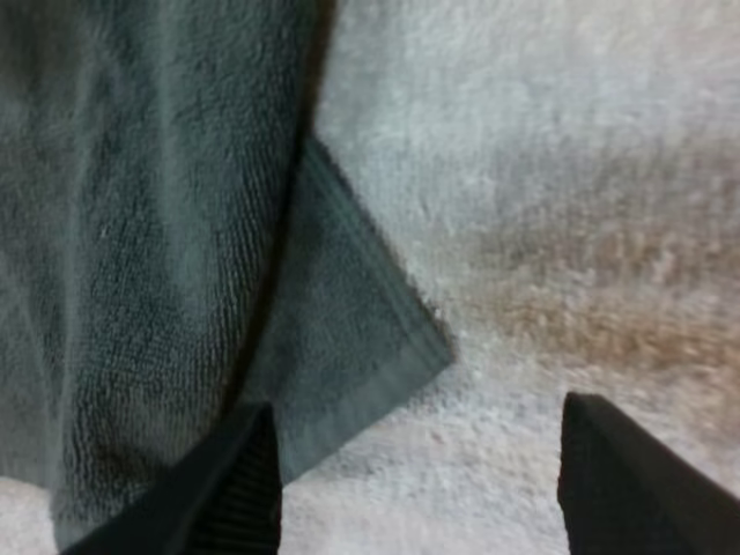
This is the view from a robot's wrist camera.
deeper object, the spot at (653,184) vs the spot at (171,359):
the spot at (171,359)
the spot at (214,220) depth:
218 millimetres
camera depth of the spot at (157,115):
229 millimetres
the spot at (523,341)–the spot at (663,332) distance:
35 millimetres
camera-to-spot at (523,341) distance:
192 millimetres
